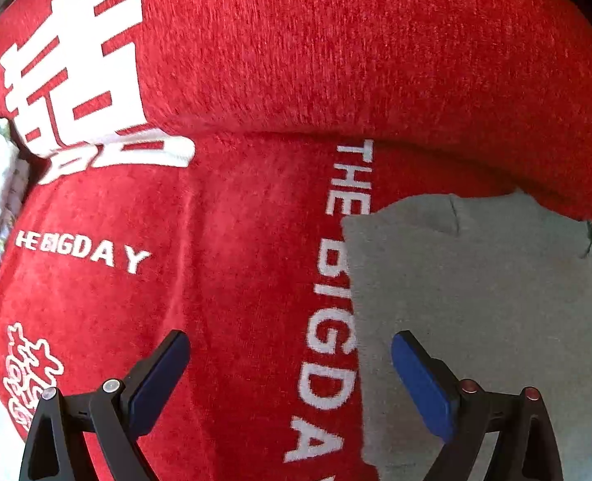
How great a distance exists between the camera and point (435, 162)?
20.8 centimetres

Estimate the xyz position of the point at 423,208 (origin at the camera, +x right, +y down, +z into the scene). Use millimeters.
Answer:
(96, -25, 175)

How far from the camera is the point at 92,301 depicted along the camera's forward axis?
0.189 metres

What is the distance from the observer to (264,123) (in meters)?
0.187

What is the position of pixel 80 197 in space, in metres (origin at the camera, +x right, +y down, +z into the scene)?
(-0.276, -0.063, 0.238)

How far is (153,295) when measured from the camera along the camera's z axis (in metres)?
0.202

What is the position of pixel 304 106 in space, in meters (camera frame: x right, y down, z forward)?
(0.006, -0.096, 0.165)

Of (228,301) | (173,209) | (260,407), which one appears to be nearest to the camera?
(260,407)

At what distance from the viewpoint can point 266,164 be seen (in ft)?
0.772

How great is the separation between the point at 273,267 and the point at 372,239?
7.4 cm

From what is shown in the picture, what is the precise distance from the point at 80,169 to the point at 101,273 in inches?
7.49

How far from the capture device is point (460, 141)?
0.515 ft

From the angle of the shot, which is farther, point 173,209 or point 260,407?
point 173,209

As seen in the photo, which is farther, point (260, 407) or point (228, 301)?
point (228, 301)

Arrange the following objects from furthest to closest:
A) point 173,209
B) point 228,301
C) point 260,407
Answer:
point 173,209, point 228,301, point 260,407

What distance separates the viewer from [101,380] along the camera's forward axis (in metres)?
0.162

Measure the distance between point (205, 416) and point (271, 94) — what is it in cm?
23.3

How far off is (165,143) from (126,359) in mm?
250

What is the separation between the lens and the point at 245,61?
14.2 centimetres

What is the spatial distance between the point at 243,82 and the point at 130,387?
7.34 inches

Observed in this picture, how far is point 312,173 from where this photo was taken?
0.722ft

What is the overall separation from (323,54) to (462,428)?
19.2cm

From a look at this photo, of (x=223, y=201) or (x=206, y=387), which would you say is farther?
(x=223, y=201)
